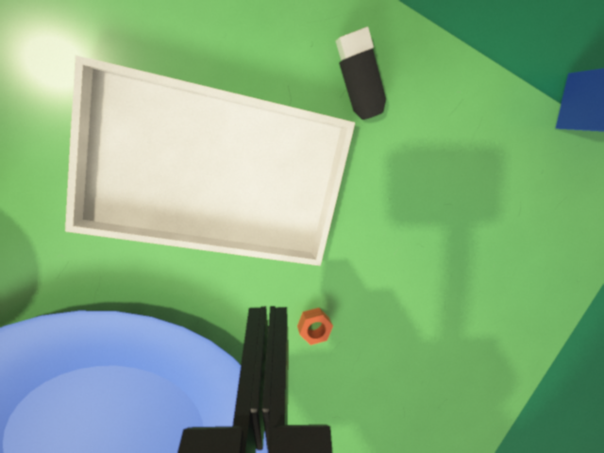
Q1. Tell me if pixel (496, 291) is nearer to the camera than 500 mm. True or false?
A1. True.

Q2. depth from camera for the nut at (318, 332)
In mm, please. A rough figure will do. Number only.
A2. 233

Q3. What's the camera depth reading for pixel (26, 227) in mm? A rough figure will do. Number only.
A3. 186

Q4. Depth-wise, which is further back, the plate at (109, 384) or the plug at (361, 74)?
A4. plate

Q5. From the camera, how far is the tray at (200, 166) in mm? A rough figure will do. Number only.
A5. 192

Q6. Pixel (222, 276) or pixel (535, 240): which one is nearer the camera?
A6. pixel (222, 276)

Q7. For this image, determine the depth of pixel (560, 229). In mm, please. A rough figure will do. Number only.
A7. 253

